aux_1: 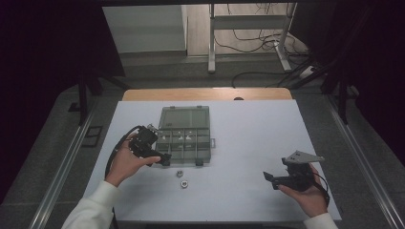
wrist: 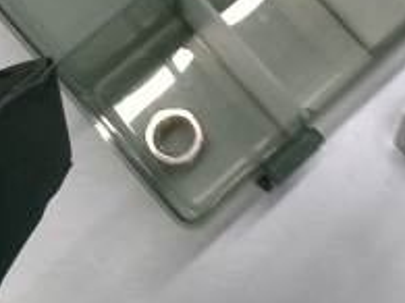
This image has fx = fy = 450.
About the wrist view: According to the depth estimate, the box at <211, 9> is 0.141 m from the camera.
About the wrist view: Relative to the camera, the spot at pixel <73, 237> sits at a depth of 0.176 m.
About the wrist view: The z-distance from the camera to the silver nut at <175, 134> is 0.176 m.
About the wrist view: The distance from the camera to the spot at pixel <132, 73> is 0.179 m.
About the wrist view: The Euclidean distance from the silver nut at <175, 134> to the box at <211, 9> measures 0.054 m.
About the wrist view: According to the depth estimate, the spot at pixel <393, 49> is 0.148 m from the camera.
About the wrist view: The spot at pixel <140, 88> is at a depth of 0.179 m.
